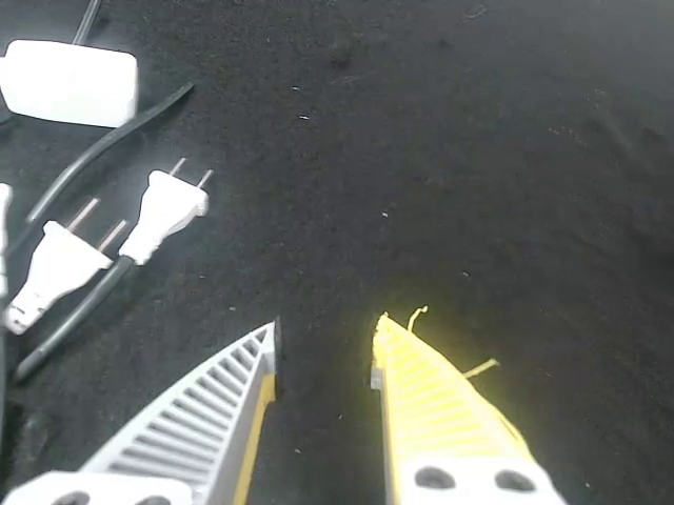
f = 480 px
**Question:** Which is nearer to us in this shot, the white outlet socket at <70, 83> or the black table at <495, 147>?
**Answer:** The white outlet socket

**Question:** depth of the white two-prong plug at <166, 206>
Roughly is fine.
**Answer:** 8in

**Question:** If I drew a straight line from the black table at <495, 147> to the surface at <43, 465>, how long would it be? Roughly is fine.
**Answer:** 10in

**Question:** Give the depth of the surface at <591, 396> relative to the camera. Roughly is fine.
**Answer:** 8in

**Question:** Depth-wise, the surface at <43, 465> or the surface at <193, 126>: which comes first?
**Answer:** The surface at <43, 465>

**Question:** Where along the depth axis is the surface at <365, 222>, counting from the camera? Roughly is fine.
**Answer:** 9in

